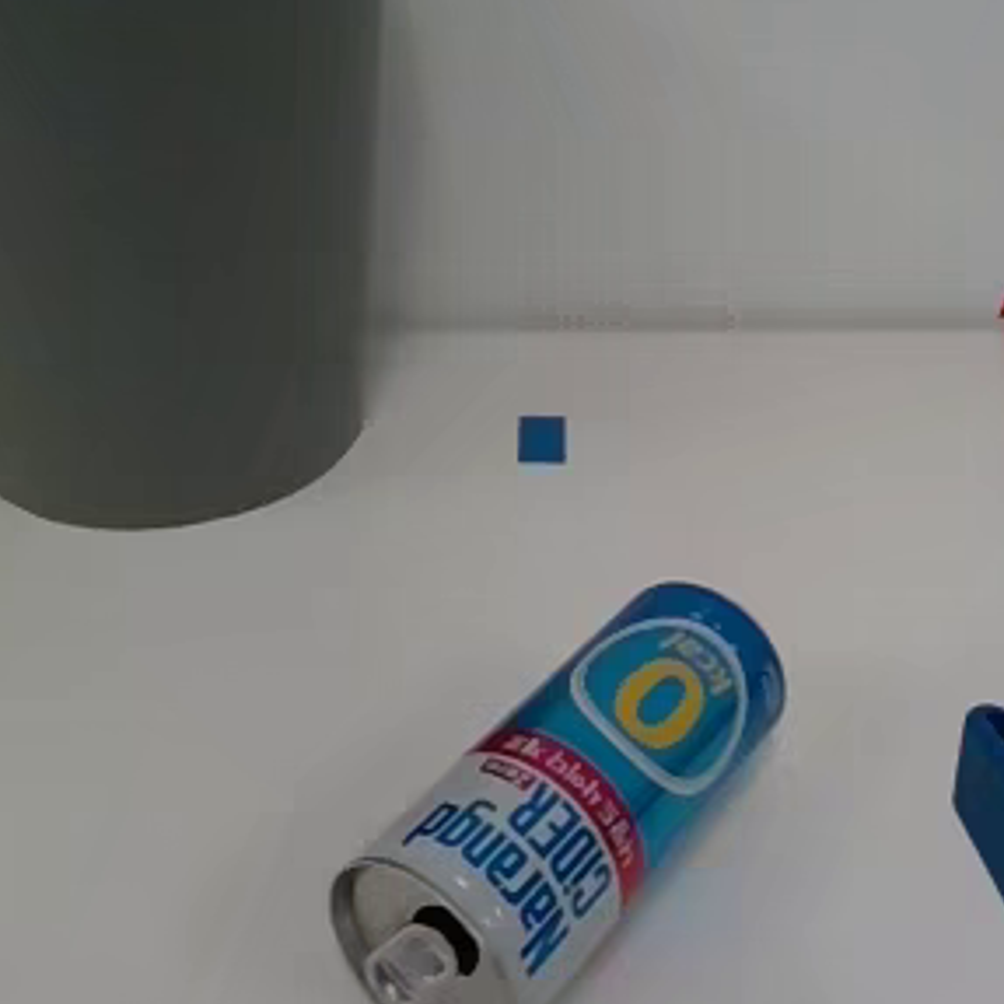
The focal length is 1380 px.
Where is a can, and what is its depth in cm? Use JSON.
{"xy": [557, 823], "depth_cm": 30.8}
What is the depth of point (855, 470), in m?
0.535
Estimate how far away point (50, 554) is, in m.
0.490
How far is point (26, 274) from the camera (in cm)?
45.4
